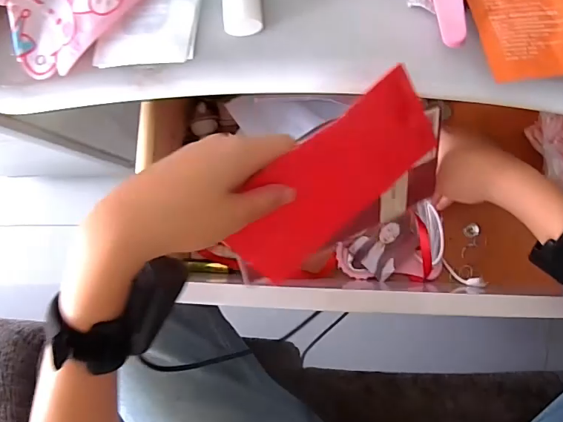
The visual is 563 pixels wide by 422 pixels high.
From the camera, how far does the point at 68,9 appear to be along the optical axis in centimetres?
31.2

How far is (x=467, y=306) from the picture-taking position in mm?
367

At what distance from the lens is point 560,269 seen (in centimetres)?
26.4

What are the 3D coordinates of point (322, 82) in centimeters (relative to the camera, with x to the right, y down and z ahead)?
(2.9, -9.2, 31.7)

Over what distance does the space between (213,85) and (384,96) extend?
0.123 meters

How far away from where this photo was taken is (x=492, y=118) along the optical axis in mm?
410

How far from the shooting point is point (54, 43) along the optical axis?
1.053 ft

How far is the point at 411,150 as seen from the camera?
316 mm

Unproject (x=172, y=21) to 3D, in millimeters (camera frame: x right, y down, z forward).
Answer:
(-82, -146, 320)

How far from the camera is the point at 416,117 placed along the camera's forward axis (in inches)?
11.71

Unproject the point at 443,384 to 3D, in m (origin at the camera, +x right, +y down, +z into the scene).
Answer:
(0.190, 0.198, 0.481)

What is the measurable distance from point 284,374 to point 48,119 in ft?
1.530

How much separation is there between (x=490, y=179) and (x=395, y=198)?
0.077m

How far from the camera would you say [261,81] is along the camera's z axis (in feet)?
1.045

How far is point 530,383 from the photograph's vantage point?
0.454 meters
